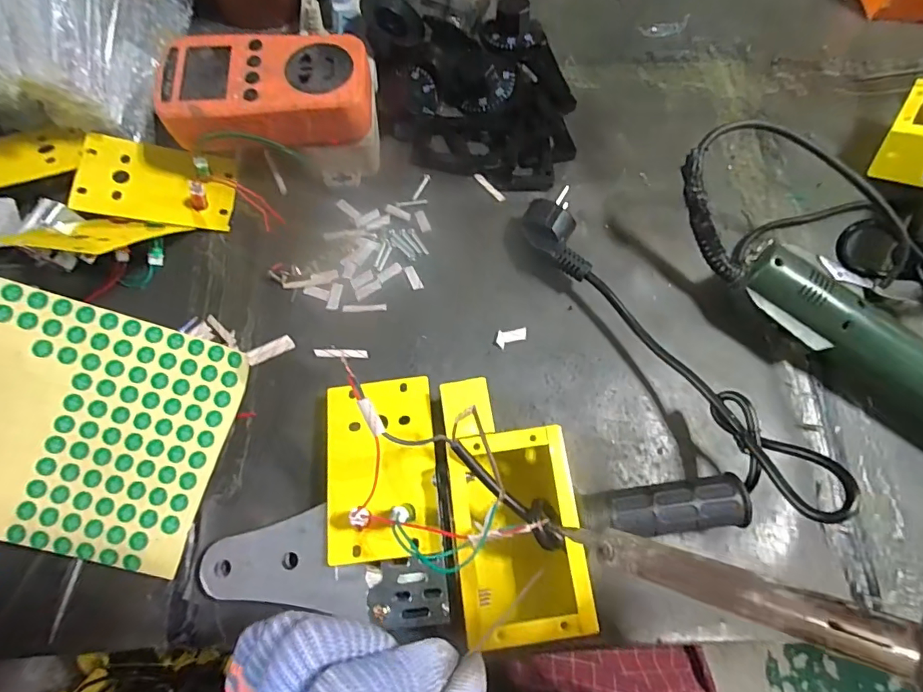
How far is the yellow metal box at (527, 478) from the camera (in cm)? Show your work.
Endpoints: (482, 377), (526, 647)
Real size ≈ 14.7 cm
Size in the image = √((526 - 482)² + (647 - 377)²) = 274 px
Focal length ≈ 480 px
Depth = focal length · real size / size in the image = 480 · 14.7 / 274 = 25.8 cm
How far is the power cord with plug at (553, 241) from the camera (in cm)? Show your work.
Endpoints: (527, 207), (840, 522)
Real size ≈ 26.5 cm
Size in the image = √((840 - 527)² + (522 - 207)²) = 444 px
Depth = focal length · real size / size in the image = 480 · 26.5 / 444 = 28.6 cm
